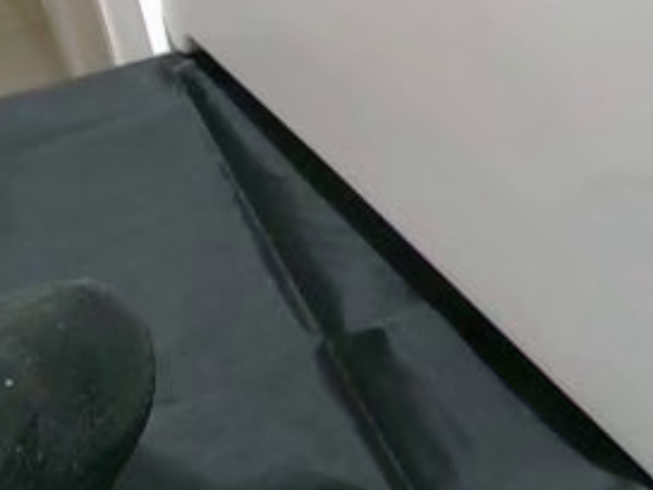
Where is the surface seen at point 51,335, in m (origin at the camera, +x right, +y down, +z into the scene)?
(-0.023, 0.008, 0.084)

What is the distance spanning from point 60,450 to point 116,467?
0.02m

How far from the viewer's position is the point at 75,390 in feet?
0.27

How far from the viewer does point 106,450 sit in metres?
0.09

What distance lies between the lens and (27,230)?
0.42 m

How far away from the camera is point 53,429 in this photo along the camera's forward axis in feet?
0.26

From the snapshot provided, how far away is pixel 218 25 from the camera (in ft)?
1.72

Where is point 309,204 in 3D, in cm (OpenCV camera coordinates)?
(-0.7, -1.7, 40.2)

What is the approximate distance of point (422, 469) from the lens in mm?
270

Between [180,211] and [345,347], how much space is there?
12.4 cm

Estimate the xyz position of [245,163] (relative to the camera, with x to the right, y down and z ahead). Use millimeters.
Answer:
(-37, -37, 440)

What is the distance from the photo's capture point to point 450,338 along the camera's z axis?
316 mm

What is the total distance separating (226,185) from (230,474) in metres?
0.17

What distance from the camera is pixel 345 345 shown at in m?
0.32

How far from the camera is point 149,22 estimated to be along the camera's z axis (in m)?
0.64

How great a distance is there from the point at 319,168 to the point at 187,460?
17.5cm
